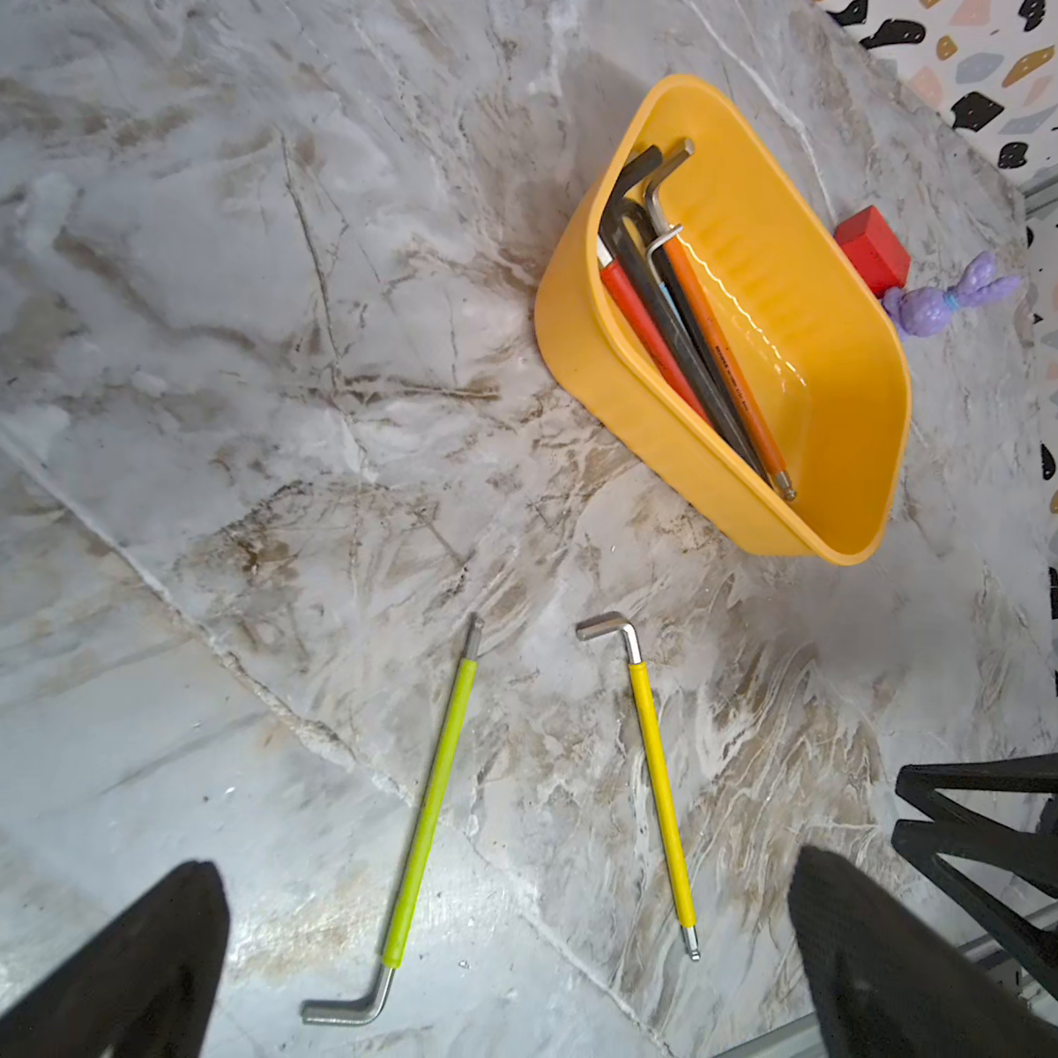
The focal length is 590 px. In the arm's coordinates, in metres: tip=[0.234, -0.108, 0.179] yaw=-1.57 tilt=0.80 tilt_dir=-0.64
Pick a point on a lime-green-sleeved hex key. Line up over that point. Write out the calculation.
Lime-green-sleeved hex key: at (322, 1011)
Spot straight below the gripper: (290, 741)
Error right in the picture ≈ 0.017 m
Error up in the picture ≈ -0.097 m
Picture right, in the arm's axes = (cos(yaw), sin(yaw)) = (cos(-1.57), sin(-1.57)) = (0.001, -1.000)
Picture up, in the arm's axes = (-sin(yaw), cos(yaw)) = (1.000, 0.001)
Move = error right × picture right + error up × picture up = 0.017 × (0.001, -1.000) + (-0.097) × (1.000, 0.001) = (-0.097, -0.017) m
Target = tip + move = (0.234, -0.108) + (-0.097, -0.017) = (0.137, -0.125) m
Distance to move = √((-0.097)² + (-0.017)²) = 0.098 m
Lined up to begin with (within 0.02 m)? 0.098 ≥ 0.02, so no
